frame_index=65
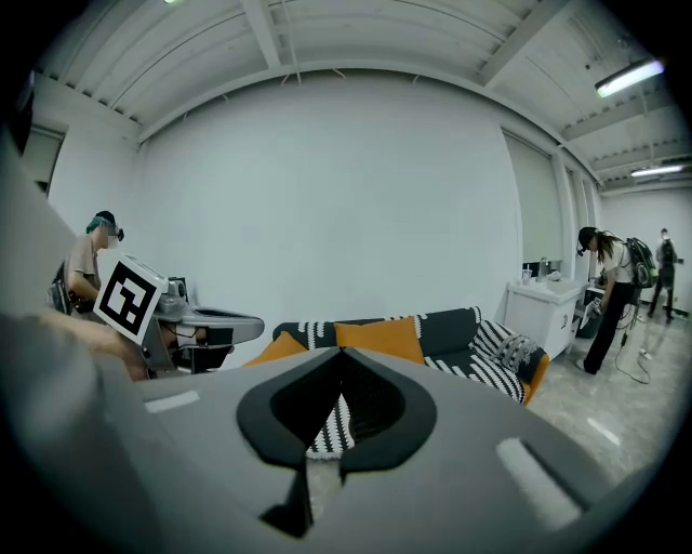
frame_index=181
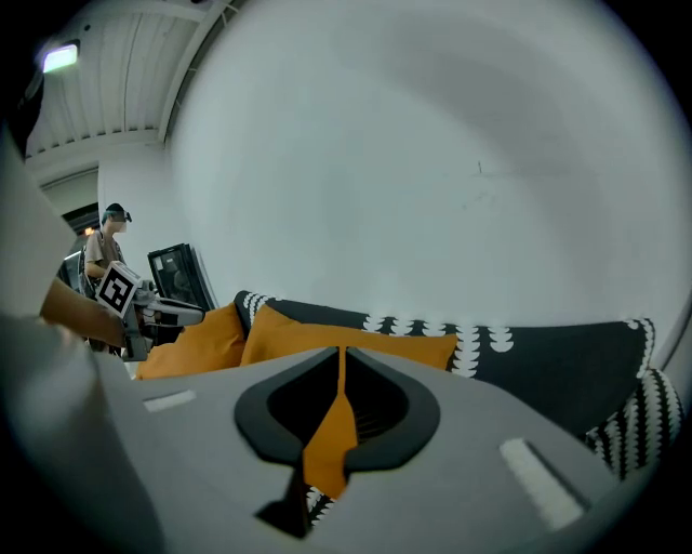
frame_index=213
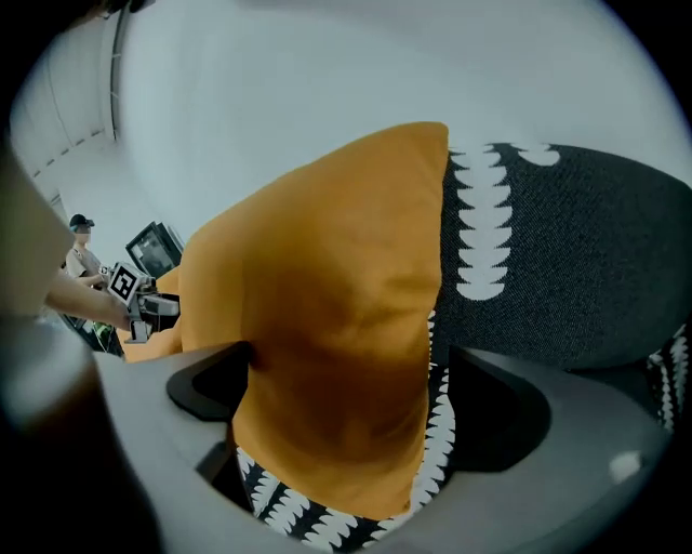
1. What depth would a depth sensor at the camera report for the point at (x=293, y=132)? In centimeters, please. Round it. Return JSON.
{"value_cm": 21}
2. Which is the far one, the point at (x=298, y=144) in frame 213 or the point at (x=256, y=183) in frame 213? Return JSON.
{"value": "point at (x=256, y=183) in frame 213"}
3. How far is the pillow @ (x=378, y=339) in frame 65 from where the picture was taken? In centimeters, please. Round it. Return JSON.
{"value_cm": 95}
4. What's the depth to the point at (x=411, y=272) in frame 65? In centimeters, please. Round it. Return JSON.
{"value_cm": 110}
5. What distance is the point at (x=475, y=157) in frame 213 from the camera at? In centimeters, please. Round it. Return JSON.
{"value_cm": 12}
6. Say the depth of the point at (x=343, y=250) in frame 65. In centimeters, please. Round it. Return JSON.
{"value_cm": 108}
